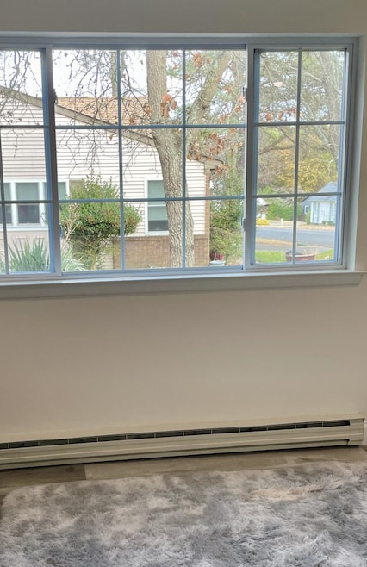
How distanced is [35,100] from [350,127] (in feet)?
5.26

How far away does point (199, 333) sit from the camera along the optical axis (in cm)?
328

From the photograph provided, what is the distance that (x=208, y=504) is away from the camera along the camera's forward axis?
2.74 meters

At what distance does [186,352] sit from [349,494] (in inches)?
41.6

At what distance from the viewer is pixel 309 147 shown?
336 centimetres

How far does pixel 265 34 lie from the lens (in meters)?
3.18

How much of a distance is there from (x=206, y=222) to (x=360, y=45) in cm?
117

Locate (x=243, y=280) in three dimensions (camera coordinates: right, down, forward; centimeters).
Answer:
(31, -1, 327)

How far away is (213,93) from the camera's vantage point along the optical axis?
129 inches

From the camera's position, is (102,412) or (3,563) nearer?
(3,563)

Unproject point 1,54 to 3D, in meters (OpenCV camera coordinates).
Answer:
(-0.87, -1.08, 3.06)

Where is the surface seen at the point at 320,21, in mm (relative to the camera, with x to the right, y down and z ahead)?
(666, -1272, 3187)

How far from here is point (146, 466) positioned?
10.4ft

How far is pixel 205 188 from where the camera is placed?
3311 mm

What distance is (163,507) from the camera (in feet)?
8.89

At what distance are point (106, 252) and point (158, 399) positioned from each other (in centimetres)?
82

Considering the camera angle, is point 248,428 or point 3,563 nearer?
point 3,563

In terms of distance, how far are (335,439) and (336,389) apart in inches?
10.8

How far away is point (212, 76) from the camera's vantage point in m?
3.26

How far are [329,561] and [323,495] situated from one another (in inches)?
21.6
